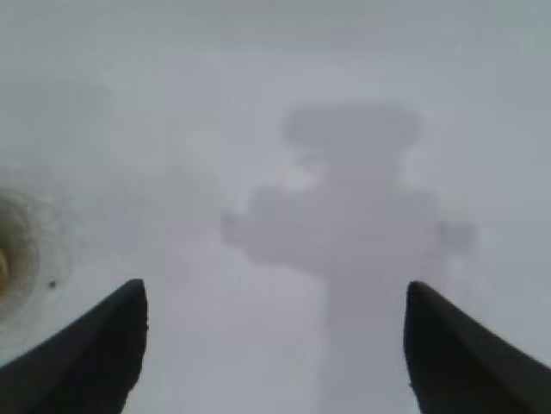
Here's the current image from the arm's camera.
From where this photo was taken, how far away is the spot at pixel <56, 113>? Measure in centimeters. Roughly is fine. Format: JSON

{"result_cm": 31}

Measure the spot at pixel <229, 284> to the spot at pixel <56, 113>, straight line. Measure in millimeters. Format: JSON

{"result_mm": 169}

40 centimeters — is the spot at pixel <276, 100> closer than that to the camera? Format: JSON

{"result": true}

